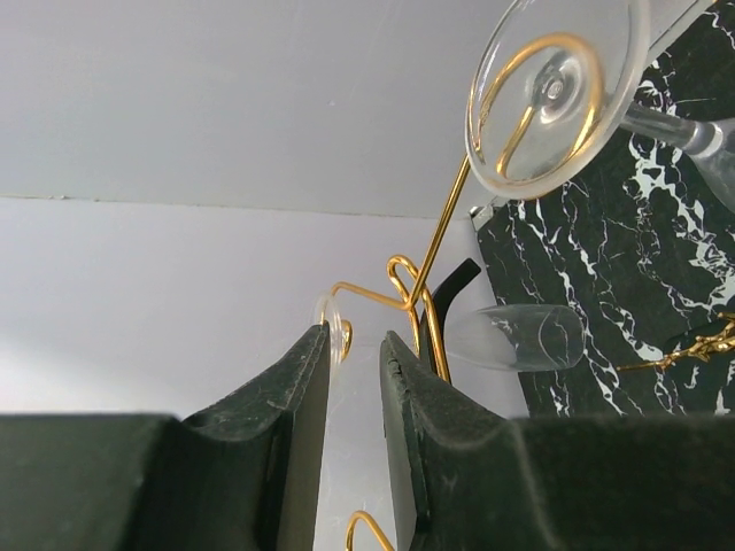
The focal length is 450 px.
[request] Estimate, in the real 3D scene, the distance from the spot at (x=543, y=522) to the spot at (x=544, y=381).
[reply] approx. 52.9 cm
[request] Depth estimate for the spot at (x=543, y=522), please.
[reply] approx. 2.9 cm
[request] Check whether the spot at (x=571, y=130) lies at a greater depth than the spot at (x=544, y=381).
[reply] no
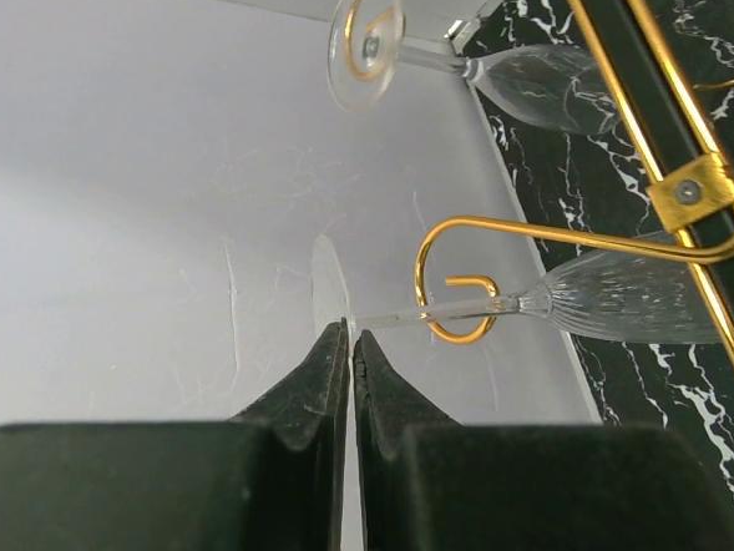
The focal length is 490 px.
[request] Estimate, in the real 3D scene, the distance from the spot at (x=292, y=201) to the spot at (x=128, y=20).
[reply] approx. 21.6 cm
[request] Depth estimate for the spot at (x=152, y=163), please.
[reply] approx. 39.2 cm
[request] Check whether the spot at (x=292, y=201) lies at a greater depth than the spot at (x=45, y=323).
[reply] yes
